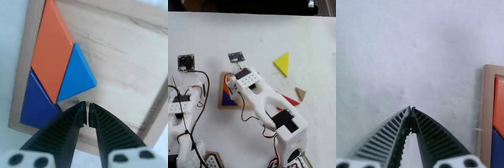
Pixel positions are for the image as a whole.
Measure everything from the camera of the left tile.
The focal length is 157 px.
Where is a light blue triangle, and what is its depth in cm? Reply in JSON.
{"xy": [76, 75], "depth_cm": 11.5}
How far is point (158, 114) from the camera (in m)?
0.121
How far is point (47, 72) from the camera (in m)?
0.117
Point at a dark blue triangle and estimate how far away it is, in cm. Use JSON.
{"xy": [37, 105], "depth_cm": 12.7}
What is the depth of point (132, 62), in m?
0.115
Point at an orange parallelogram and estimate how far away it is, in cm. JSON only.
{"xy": [51, 53], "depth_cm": 11.2}
